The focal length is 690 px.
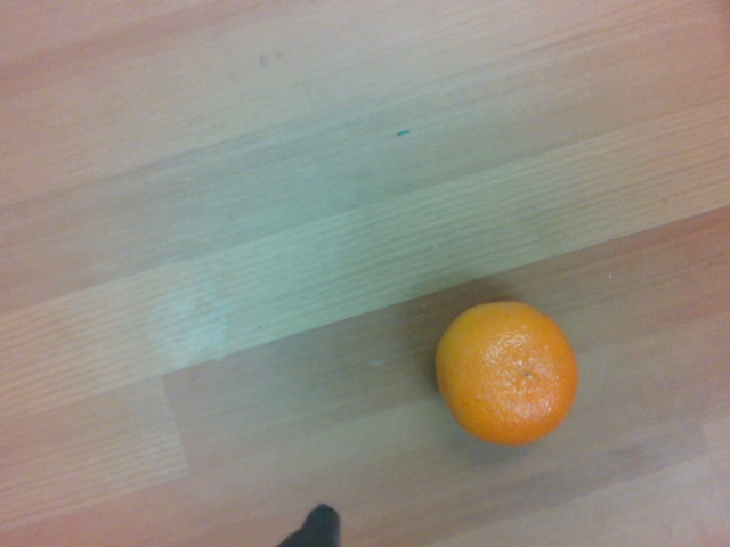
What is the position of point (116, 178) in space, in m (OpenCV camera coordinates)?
(-0.094, -0.033, 0.263)

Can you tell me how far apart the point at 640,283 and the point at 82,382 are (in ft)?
0.708

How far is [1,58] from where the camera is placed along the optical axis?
0.858 feet

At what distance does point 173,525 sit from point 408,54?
0.201 meters

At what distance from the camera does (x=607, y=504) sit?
0.270 m

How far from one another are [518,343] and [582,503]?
3.24 inches

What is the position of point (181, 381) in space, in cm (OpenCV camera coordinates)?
(-7.0, 4.3, 26.3)

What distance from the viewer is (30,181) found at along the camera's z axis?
0.858 ft

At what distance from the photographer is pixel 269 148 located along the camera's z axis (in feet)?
0.868

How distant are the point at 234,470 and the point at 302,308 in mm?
67

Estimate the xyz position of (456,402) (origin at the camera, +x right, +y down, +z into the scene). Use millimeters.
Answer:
(31, 47, 237)

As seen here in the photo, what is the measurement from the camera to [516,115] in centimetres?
26.8

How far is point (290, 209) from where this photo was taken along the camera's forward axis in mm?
265

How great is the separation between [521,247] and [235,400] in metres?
0.125

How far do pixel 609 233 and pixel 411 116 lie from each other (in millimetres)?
89

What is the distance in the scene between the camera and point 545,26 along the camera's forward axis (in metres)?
0.268

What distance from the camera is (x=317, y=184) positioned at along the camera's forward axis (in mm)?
265

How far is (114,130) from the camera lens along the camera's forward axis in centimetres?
26.3
